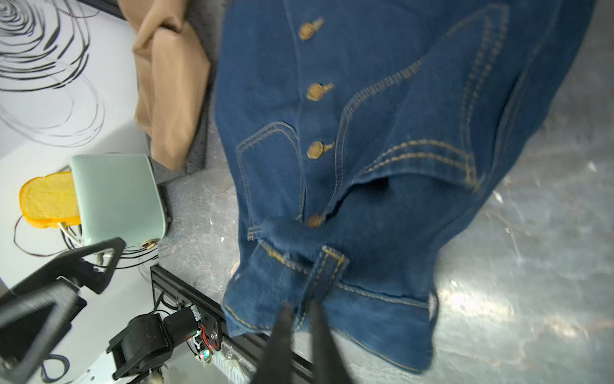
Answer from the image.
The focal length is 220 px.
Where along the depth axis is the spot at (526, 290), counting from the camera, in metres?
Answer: About 0.164 metres.
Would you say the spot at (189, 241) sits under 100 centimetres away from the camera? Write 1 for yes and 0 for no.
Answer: 1
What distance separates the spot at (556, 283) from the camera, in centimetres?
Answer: About 15.4 centimetres.
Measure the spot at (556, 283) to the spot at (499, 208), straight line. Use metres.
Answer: About 0.058 metres.
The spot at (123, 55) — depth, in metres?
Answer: About 0.643 metres.
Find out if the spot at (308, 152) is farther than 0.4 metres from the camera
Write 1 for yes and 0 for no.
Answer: 0
